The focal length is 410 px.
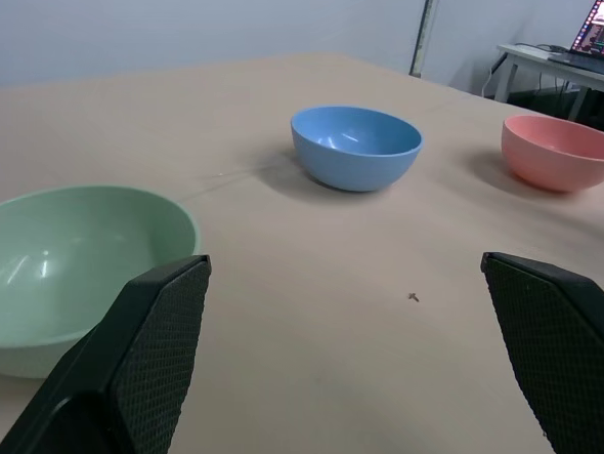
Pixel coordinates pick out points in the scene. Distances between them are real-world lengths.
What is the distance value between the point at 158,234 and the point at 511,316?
225 millimetres

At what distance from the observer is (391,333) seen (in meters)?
0.248

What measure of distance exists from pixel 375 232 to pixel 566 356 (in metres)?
0.274

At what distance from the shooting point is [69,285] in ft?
0.832

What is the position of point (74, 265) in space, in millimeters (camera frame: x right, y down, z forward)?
(-148, 25, 263)

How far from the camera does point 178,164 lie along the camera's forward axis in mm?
417

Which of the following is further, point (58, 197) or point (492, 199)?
point (492, 199)

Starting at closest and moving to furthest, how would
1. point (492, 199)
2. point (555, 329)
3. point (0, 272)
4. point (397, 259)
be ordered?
point (555, 329) < point (0, 272) < point (397, 259) < point (492, 199)

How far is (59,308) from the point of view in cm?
23.9

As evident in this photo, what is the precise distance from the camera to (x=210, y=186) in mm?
387

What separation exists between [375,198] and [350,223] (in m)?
0.054

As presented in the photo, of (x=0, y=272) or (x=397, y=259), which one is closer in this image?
(x=0, y=272)

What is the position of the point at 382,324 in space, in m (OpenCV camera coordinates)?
(0.051, 0.062, 0.254)

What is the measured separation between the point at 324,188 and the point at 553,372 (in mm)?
334

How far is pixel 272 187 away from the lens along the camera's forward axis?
0.394 meters

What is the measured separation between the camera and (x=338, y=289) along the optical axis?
278 mm

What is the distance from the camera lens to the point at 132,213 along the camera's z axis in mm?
271

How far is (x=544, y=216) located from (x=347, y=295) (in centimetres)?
24.2

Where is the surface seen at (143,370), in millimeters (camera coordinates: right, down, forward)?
(-25, 23, 64)

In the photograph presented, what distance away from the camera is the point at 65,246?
26.4cm

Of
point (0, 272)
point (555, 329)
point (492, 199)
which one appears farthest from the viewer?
point (492, 199)

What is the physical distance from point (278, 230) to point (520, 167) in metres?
0.283

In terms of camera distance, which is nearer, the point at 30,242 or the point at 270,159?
the point at 30,242
